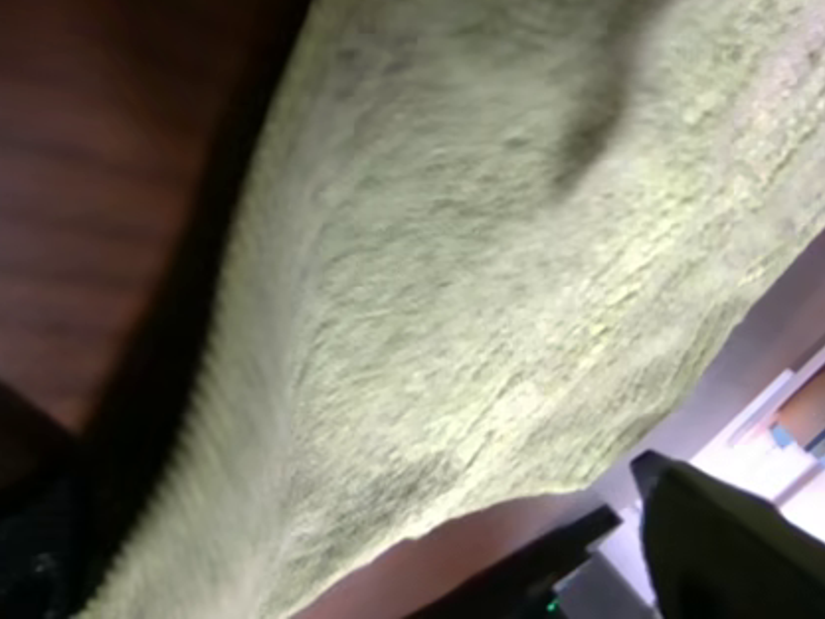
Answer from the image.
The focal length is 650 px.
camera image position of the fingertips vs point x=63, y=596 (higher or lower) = higher
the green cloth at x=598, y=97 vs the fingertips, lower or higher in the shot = higher
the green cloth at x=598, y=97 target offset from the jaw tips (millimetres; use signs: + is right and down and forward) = +42, -49, +41
